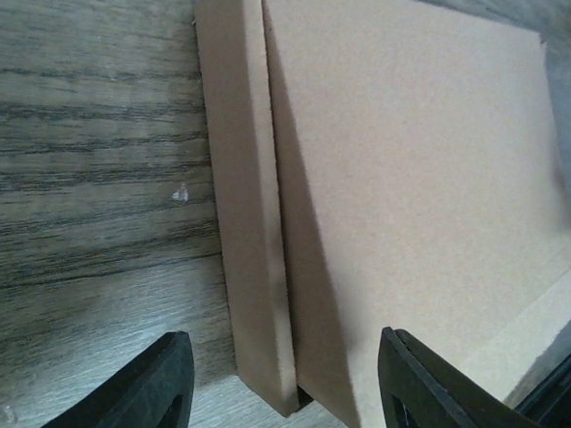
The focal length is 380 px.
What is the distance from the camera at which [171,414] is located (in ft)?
0.267

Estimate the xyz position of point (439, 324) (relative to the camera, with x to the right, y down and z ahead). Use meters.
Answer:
(0.053, 0.038, 0.130)

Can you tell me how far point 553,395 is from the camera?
0.347 m

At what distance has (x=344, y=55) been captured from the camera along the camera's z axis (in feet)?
0.377

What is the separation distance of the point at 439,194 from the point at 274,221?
2.63 inches

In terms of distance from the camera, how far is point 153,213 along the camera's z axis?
0.119 m

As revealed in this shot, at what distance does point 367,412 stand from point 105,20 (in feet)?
0.432

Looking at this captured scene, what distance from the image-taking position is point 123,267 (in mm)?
114

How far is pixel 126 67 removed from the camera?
110 millimetres

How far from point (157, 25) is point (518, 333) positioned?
0.192m

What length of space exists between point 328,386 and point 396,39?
0.381 ft

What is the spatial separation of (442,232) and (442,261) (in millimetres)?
11

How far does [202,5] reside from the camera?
0.116 meters

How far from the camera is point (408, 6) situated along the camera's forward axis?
0.450ft

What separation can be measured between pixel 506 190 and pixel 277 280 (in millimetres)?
126

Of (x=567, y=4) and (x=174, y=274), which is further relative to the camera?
(x=567, y=4)

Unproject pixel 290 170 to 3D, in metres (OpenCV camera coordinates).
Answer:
(0.001, -0.012, 0.104)

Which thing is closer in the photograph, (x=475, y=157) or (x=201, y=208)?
(x=201, y=208)

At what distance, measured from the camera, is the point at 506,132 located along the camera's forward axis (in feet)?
0.590

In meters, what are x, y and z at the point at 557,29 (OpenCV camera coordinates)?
(0.221, -0.150, 0.305)

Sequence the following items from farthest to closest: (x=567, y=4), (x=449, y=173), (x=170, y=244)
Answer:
1. (x=567, y=4)
2. (x=449, y=173)
3. (x=170, y=244)

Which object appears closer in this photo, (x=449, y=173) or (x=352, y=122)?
(x=352, y=122)

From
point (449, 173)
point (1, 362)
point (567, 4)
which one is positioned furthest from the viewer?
point (567, 4)
